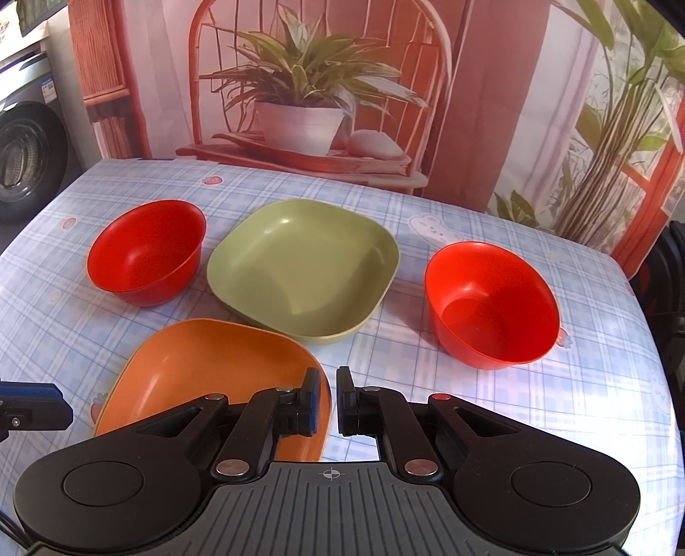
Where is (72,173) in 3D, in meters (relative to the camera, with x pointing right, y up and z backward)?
(-1.138, 0.555, -0.997)

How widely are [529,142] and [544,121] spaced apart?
0.146 ft

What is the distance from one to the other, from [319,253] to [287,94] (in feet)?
0.952

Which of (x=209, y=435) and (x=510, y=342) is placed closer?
(x=209, y=435)

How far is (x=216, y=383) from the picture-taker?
0.190 metres

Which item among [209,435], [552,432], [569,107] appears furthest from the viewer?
[569,107]

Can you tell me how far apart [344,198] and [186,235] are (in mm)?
189

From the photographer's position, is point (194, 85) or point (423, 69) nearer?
point (423, 69)

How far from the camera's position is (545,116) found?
32.6 cm

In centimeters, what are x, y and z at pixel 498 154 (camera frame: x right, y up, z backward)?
(26.0, 22.0, -40.4)

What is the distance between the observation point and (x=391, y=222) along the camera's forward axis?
34.1 centimetres

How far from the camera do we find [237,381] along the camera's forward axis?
0.190 metres

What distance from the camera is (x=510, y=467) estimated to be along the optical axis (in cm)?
5.1

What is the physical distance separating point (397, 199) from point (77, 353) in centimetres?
38.7

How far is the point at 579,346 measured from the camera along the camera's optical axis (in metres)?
0.243

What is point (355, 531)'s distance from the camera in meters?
0.040

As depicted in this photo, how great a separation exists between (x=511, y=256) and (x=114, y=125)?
730 millimetres

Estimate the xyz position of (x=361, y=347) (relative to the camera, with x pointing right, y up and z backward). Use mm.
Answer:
(25, -38, -243)

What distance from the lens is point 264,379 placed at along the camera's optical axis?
0.189 meters

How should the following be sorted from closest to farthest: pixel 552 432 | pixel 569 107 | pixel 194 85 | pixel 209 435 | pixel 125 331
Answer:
pixel 209 435
pixel 552 432
pixel 125 331
pixel 569 107
pixel 194 85

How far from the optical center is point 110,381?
20.9 cm

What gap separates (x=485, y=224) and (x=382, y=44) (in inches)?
10.91

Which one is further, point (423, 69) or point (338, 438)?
point (423, 69)
